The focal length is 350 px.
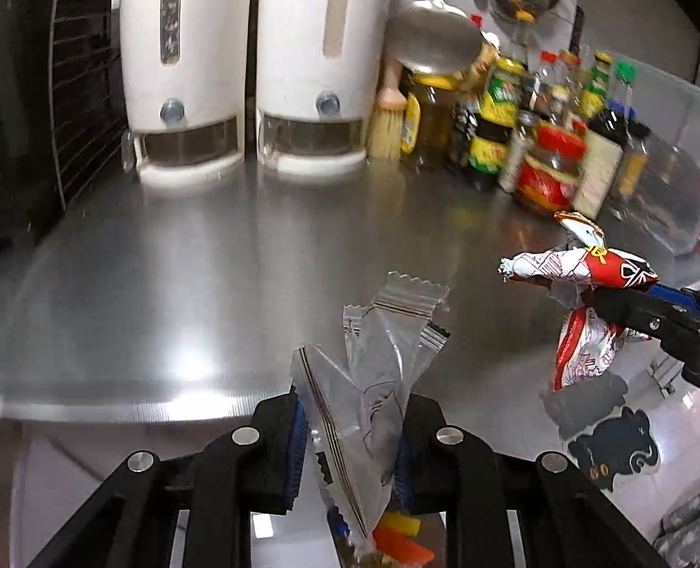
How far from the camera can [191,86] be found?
11.68 inches

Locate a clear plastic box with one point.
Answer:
(682, 167)

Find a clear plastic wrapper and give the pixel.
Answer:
(377, 365)

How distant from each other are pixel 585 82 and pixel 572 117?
78 mm

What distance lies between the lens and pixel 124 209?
0.320 m

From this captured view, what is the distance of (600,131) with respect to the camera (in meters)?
0.334

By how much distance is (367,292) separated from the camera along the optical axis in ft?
0.858

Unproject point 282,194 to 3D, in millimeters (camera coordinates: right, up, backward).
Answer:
(-73, 98, -368)

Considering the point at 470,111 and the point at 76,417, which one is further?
the point at 470,111

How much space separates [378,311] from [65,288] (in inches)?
10.58

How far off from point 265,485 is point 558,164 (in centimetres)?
43.7

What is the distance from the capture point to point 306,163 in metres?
0.411

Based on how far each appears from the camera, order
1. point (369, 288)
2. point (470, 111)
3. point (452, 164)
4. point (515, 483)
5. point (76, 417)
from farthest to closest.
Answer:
point (452, 164)
point (470, 111)
point (369, 288)
point (76, 417)
point (515, 483)

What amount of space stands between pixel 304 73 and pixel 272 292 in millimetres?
248

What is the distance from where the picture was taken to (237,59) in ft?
1.064

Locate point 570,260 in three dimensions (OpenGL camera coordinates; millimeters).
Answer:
(96, 10, -130)

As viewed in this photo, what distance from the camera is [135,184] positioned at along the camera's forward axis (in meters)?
0.367

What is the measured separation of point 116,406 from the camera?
0.161 m

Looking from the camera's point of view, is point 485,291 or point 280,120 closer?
point 485,291
